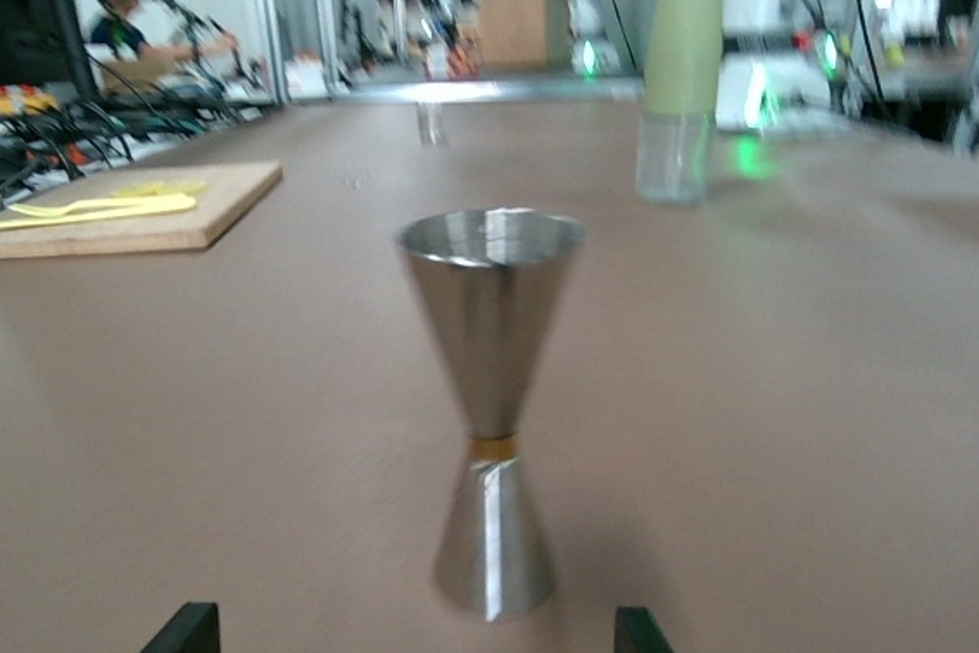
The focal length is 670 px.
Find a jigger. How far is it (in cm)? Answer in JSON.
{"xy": [487, 270], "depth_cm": 15.2}
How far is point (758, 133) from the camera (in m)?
1.064
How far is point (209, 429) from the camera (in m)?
0.310
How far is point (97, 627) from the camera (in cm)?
20.5
